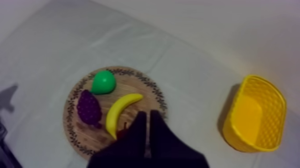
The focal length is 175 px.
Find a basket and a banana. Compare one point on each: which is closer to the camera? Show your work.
Basket: pixel (255, 114), depth ≈ 51.2 cm
Banana: pixel (119, 111), depth ≈ 45.7 cm
Compare the depths: 45.7 < 51.2
Closer: banana
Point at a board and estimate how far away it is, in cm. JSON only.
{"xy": [136, 84], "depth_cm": 52.5}
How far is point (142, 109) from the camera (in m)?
0.494
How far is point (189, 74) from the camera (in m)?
0.565
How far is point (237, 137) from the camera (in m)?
0.381
